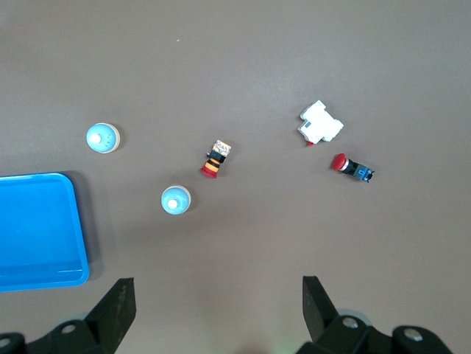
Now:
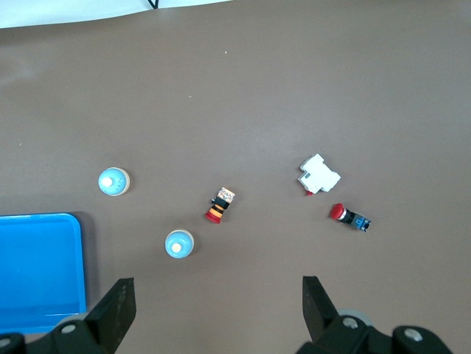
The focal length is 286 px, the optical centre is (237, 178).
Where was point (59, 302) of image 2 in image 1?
[62, 259]
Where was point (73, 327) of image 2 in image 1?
on the gripper
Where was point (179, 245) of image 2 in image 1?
[175, 202]
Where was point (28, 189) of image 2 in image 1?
[15, 149]
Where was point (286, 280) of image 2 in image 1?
[286, 233]
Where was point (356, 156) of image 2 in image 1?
[361, 102]
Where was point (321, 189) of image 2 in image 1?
[322, 138]
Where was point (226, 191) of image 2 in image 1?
[221, 144]
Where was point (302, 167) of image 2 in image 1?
[302, 116]
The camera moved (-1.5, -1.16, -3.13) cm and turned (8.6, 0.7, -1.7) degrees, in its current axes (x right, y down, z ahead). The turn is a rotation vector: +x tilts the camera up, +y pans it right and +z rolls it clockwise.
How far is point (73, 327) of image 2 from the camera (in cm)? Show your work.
Same point in image 1: it moves with the camera, so can't triangulate
Depth by eye ≈ 10.4 cm
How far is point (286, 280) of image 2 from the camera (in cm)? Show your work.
Same point in image 1: (286, 233)
Lens distortion: small
Corrected for the turn = (286, 233) rotated by (-8.6, -0.7, 1.7) degrees = (282, 280)
Shift in x = 282 − 286 = -4 px, too small to triangulate
Depth by eye ≈ 65.3 cm
